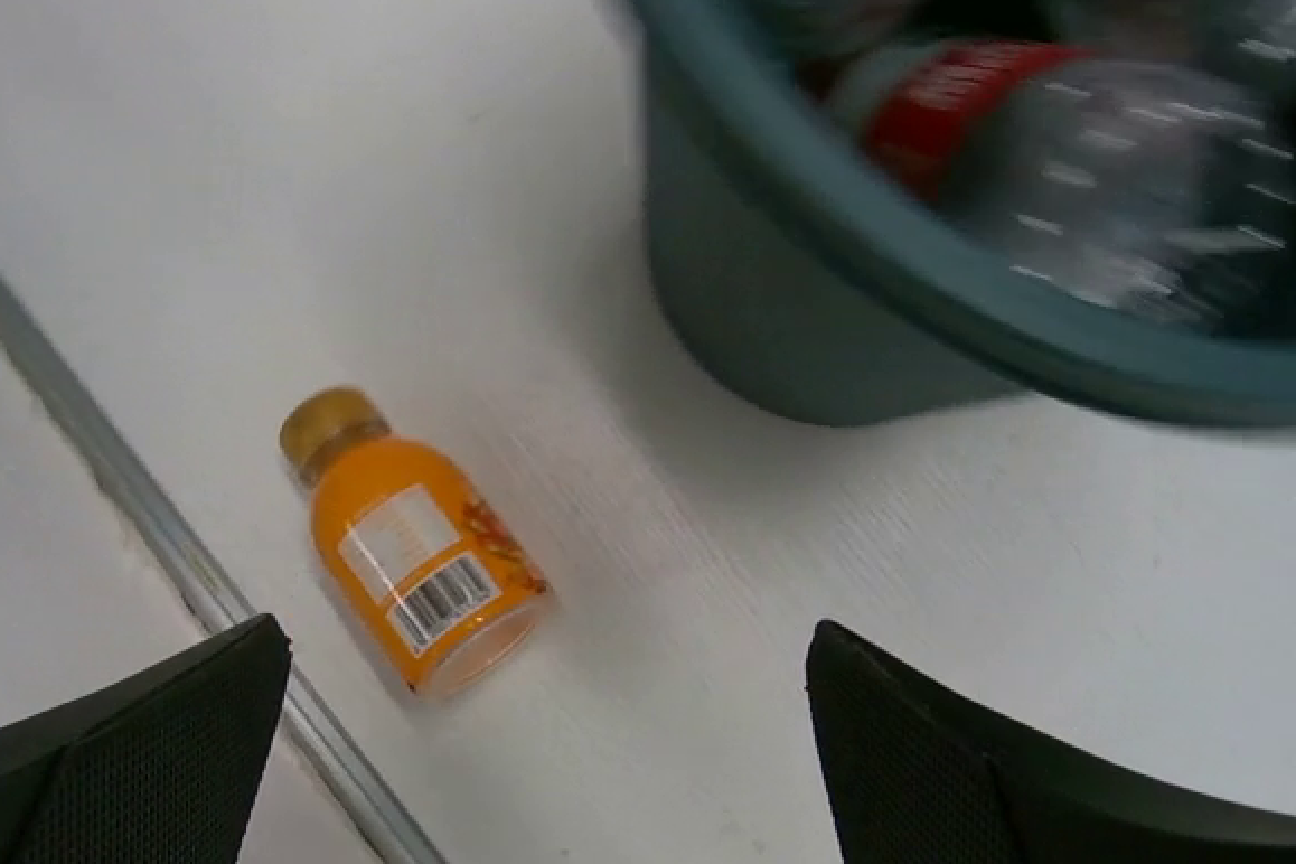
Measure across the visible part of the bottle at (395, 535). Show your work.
Real span ≈ 5.8 cm
Endpoints: (337, 579), (467, 481)
Span in the image = sqrt((467 - 337)^2 + (579 - 481)^2) = 163 px
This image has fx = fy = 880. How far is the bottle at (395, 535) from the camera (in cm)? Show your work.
Depth = focal length * real span / span in the image = 880 * 5.8 / 163 = 31.3 cm
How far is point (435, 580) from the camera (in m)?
0.296
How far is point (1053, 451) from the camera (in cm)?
36.5
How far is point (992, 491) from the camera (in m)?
0.365
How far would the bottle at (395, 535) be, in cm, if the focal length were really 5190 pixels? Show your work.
Depth = focal length * real span / span in the image = 5190 * 5.8 / 163 = 184.7 cm
